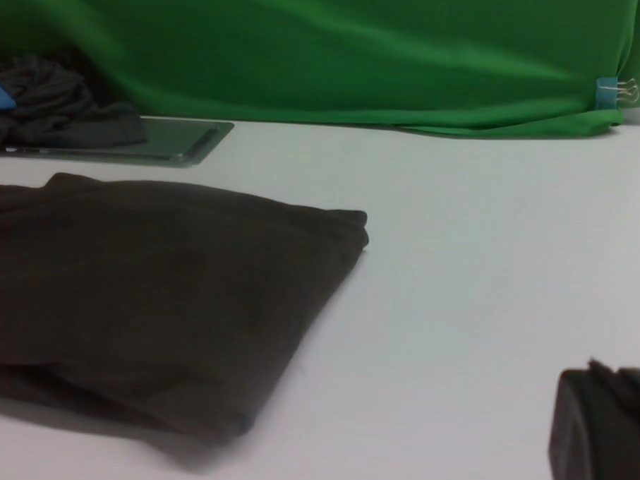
does pixel column 94, row 397 sit further than 20 cm away from the lens
Yes.
does pixel column 284, row 57 sit further than 200 cm away from the lens
No.
does pixel column 523, row 226 sit further than 20 cm away from the lens
Yes.
does pixel column 578, row 95 sit further than 100 cm away from the lens
No.
